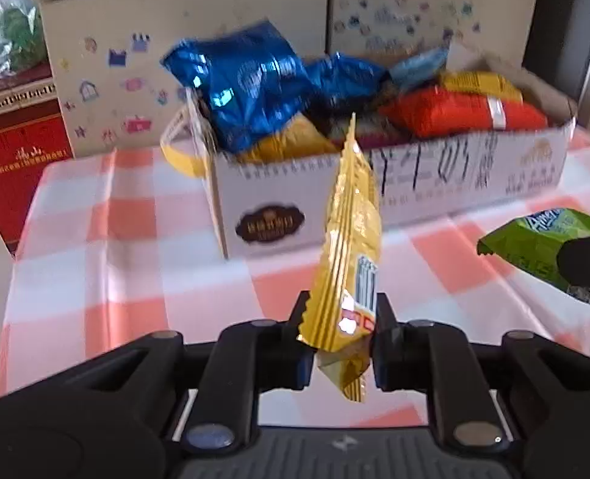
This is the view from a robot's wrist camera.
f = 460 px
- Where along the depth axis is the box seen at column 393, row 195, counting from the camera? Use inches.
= 11.3
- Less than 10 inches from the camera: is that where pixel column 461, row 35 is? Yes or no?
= No.
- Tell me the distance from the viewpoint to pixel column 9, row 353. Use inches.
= 9.2
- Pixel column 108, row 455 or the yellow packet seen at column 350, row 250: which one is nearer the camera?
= pixel column 108, row 455
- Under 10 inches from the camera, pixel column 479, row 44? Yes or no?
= No.
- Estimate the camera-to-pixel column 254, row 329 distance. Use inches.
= 4.0
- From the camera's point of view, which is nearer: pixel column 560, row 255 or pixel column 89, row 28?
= pixel column 560, row 255
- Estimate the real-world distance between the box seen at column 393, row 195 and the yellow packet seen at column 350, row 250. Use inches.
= 7.2
